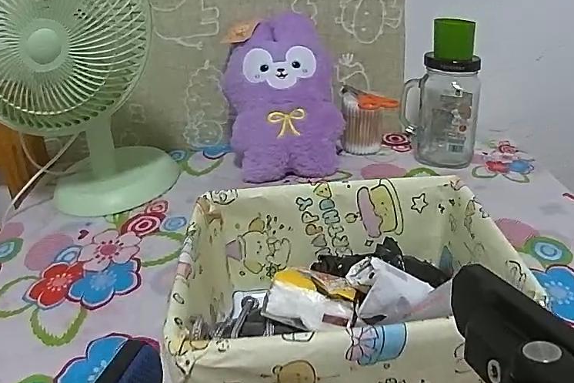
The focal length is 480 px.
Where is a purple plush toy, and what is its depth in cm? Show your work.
Position in the image: (279, 76)
Opposite edges: (232, 105), (331, 90)
Span in the image = sqrt((331 - 232)^2 + (105 - 90)^2) = 100 px
Physical span: about 12.4 cm
Distance from the camera = focal length * physical span / span in the image = 480 * 12.4 / 100 = 59.5 cm
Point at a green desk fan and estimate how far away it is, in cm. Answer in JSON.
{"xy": [52, 28], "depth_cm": 35.6}
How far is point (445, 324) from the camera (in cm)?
21.5
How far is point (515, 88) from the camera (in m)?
0.716
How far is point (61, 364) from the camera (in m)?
0.306
